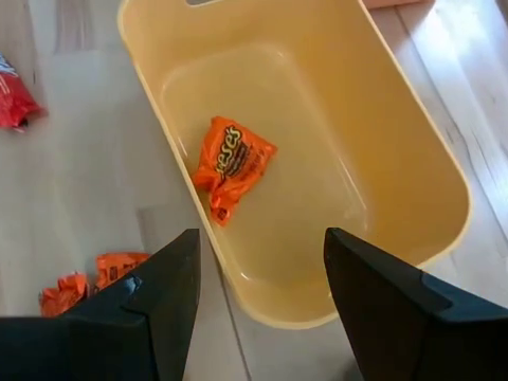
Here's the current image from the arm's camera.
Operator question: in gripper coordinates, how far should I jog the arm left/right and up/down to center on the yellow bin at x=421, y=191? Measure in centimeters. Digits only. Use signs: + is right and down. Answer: [10.2, 2.0]
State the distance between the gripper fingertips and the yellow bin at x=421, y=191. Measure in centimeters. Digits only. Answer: 14.6
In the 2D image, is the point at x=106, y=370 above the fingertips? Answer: no
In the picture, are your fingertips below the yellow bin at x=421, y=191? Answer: yes
